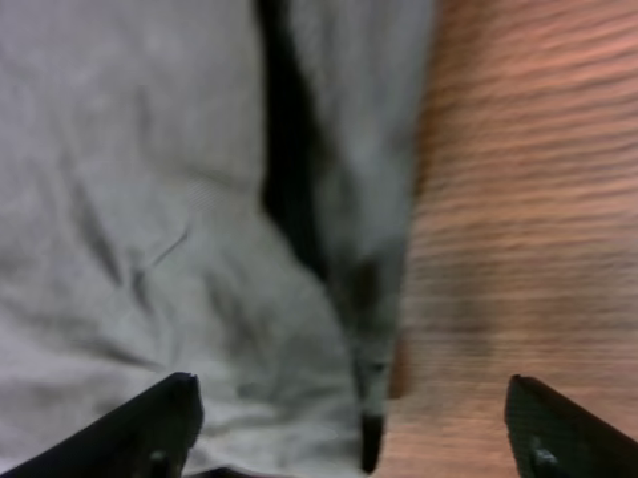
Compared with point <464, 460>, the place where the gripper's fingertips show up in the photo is higher.
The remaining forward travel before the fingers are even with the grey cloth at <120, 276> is 4 cm.
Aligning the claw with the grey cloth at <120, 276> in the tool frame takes 7 cm to the left and 1 cm up.
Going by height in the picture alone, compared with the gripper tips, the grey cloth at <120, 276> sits higher.
